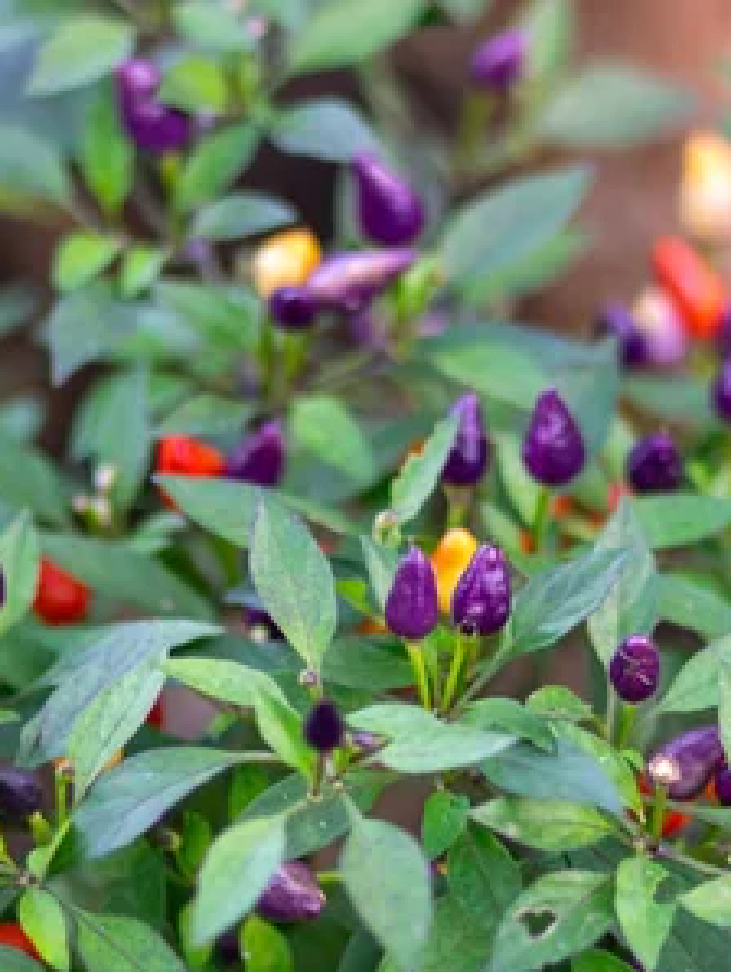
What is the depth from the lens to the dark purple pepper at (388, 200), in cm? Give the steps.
Edges: (373, 154), (373, 244)
Actual size across the line of sight ≈ 2.0 cm
Apparent size = 244 − 154 = 90 px
Focal length ≈ 5720 px
Depth = focal length × actual size / apparent size = 5720 × 2.0 / 90 = 127.1 cm
